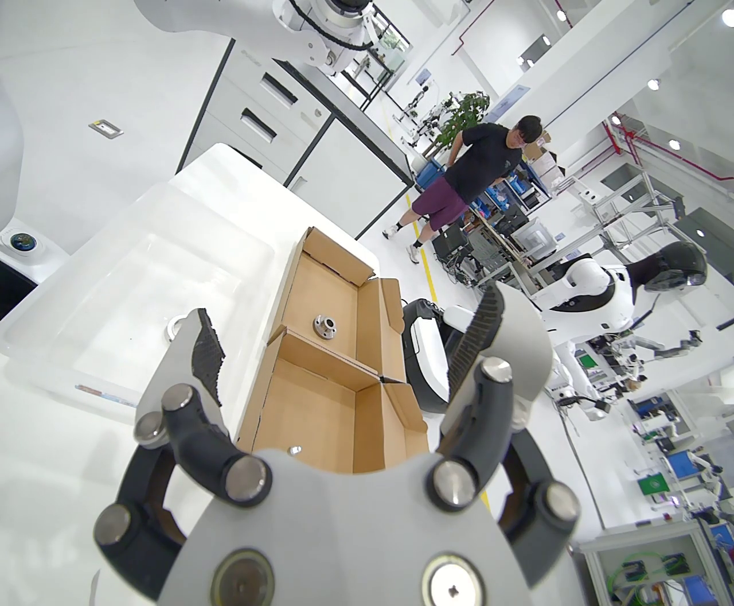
Operator: What's the z-distance of point (x=422, y=115) from the camera?
Robot: 20 feet
Operator: Point (x=63, y=123) to point (x=613, y=28), how far?
Robot: 20 feet
Operator: how far away is point (x=350, y=226) from the camera in this shot
Robot: 4 feet
Operator: How much distance separates the camera from point (x=75, y=428)?
Robot: 1 foot
Operator: what is distance of point (x=63, y=123) to the camera
Robot: 4 feet
Operator: How far does point (x=613, y=28) lie from the point of view of this shot?
Robot: 11 feet
